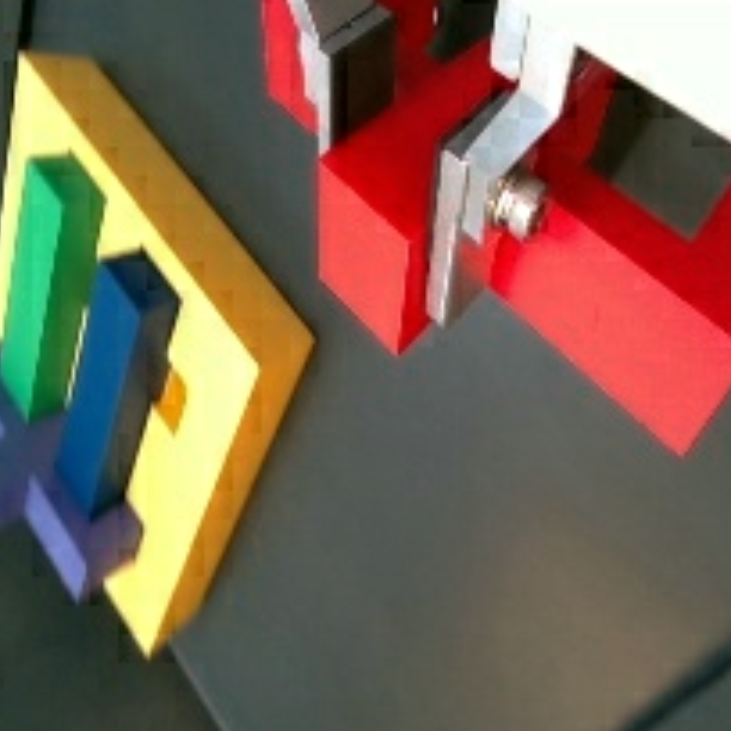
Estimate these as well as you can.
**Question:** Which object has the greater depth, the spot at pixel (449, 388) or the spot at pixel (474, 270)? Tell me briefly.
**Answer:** The spot at pixel (449, 388), I'd say.

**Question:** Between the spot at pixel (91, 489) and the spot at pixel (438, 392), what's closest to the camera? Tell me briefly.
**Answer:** The spot at pixel (438, 392) is in front.

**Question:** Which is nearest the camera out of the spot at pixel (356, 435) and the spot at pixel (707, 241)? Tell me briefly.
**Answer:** The spot at pixel (707, 241) is nearer the lens.

